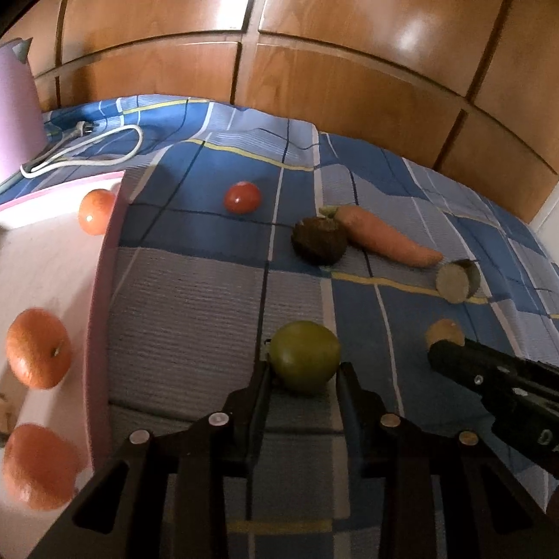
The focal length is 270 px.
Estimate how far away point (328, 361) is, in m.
0.115
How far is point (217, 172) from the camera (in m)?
0.231
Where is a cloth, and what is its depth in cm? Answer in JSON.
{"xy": [185, 319], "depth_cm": 13.5}
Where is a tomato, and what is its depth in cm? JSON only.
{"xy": [241, 198], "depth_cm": 19.3}
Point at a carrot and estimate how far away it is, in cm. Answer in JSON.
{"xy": [387, 237], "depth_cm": 19.9}
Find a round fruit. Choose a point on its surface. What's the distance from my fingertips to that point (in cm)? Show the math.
Where the fingertips would meet: at (301, 368), depth ≈ 13.1 cm
Round fruit: at (305, 356), depth ≈ 11.1 cm
Ahead = object depth - fingertip depth = 11.1 - 13.1 = -2.0 cm
Right of the fingertips ≈ 0.1 cm
Down from the fingertips ≈ -1.1 cm
Total distance = √(ahead² + right² + down²) = √((-2.0)² + 0.1² + (-1.1)²) = 2.3 cm
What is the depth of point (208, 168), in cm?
23.0
